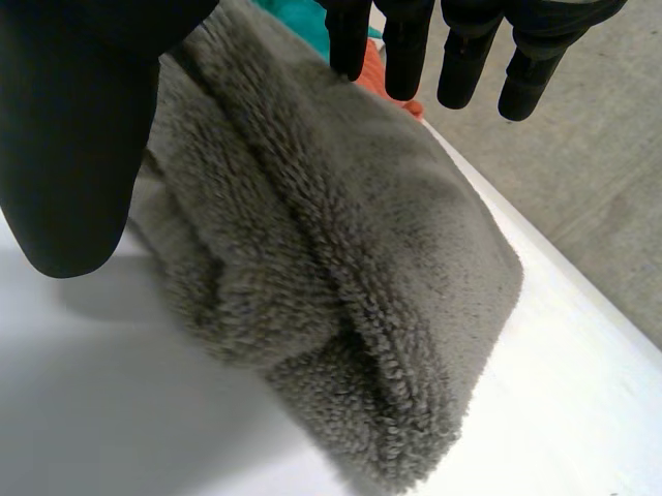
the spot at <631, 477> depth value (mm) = 221
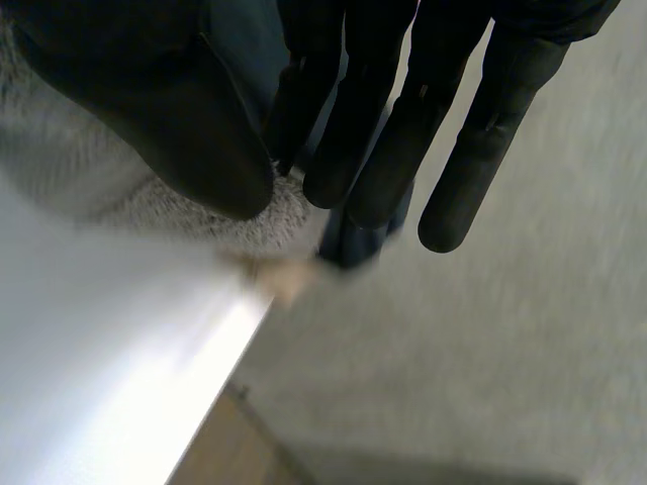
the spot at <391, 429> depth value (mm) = 1054
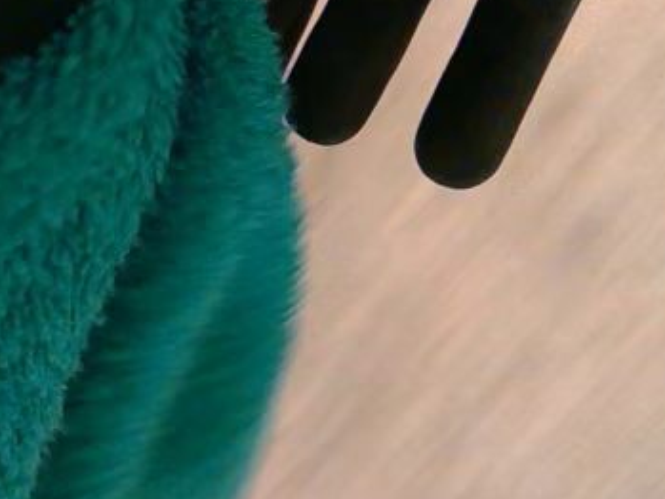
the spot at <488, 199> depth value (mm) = 524
